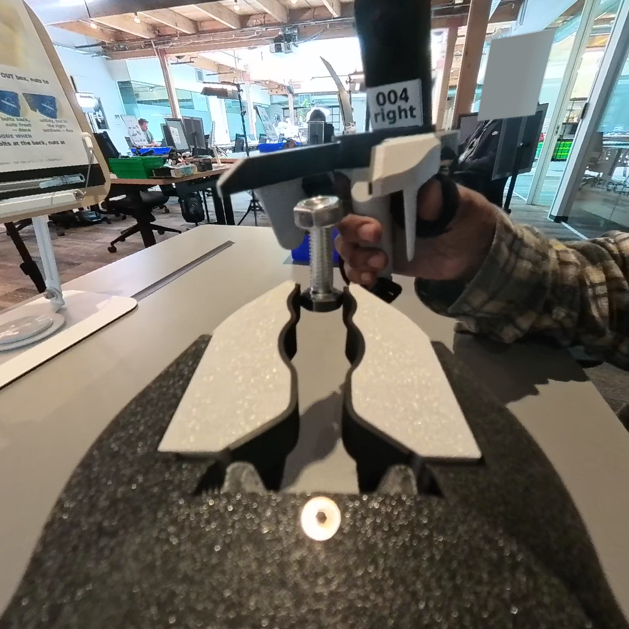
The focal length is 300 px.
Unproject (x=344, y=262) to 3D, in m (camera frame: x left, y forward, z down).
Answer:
(-0.024, 0.241, -0.042)

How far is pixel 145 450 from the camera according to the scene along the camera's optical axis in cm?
6.4

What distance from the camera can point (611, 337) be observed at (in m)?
0.28

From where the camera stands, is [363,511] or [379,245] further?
[379,245]

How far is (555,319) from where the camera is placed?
0.919 ft

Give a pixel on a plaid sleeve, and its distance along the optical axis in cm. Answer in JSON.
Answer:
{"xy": [558, 288], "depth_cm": 26.6}

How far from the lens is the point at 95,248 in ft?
10.26

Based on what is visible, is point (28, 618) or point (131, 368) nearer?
point (28, 618)

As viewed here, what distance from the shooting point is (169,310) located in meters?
0.45

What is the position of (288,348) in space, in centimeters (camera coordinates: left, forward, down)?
(0.8, 9.7, 1.0)

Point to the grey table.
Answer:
(181, 339)

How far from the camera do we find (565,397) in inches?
10.88

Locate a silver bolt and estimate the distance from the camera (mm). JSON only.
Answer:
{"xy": [319, 245], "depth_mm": 116}

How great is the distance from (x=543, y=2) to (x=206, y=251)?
6523 millimetres

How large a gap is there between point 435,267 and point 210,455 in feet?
0.72

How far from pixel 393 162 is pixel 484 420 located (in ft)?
0.32

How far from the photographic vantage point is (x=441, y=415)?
0.07m

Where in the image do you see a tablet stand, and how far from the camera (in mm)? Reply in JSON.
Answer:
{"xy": [31, 198], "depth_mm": 348}

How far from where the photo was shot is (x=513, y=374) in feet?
0.99

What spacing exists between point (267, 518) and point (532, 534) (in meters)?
0.04

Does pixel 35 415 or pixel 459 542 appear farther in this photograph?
pixel 35 415
